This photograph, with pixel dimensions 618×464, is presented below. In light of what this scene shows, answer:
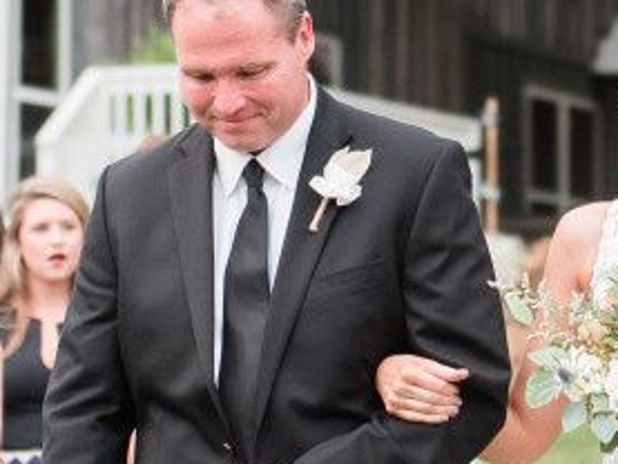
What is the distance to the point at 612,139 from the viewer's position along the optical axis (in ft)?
170

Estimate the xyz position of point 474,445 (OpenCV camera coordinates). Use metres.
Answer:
(0.30, 0.38, 8.15)

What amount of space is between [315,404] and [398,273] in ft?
1.00

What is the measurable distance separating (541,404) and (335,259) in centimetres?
81

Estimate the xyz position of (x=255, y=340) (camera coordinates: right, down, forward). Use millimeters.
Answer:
(-96, 195, 8184)

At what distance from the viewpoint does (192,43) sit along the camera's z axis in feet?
26.1

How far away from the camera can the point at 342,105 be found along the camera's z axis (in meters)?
8.52

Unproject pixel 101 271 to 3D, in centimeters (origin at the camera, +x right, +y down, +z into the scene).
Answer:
(-39, 7, 854)

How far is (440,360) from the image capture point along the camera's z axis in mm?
8118

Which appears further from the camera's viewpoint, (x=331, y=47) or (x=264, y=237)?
(x=331, y=47)

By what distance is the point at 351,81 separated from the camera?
138ft

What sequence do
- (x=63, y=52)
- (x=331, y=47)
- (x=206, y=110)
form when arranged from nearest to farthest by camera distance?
(x=206, y=110), (x=63, y=52), (x=331, y=47)

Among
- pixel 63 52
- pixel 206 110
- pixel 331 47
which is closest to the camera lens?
pixel 206 110

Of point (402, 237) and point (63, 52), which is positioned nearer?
point (402, 237)

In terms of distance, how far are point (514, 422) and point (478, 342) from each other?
1.27 metres

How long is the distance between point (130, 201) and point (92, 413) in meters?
0.42

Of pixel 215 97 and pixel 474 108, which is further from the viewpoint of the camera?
pixel 474 108

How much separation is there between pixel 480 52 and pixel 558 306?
37.2m

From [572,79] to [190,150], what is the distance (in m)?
41.5

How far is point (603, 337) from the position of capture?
28.9ft

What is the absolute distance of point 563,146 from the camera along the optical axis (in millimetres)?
50086

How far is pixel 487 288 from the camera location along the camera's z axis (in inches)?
325

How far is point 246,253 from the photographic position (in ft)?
27.2
